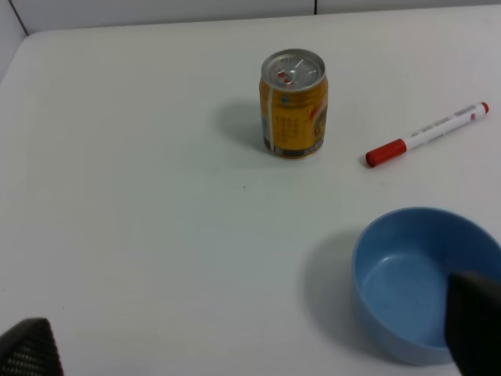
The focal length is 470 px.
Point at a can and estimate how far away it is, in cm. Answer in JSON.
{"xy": [293, 85], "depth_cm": 44.0}
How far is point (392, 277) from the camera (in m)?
0.411
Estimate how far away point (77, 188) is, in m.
0.492
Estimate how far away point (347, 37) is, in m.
0.644
